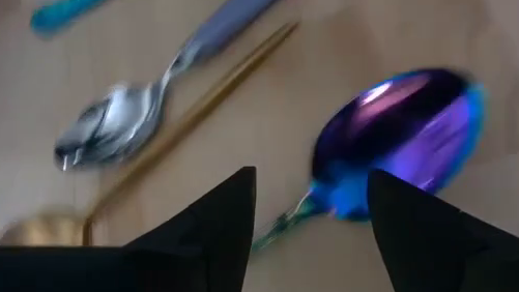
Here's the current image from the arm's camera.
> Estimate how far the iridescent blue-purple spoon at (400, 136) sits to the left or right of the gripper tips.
right: 0.9 in
